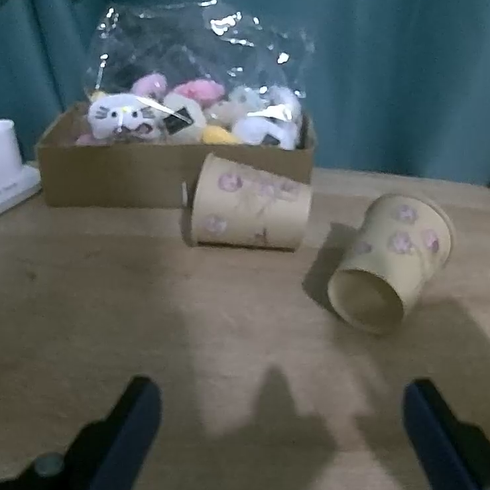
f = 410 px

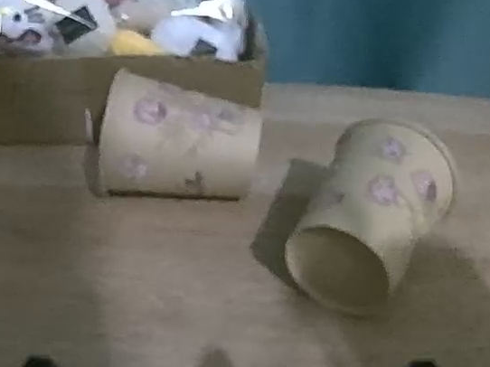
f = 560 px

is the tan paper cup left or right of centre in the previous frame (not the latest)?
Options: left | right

right

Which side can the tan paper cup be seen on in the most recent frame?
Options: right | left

left

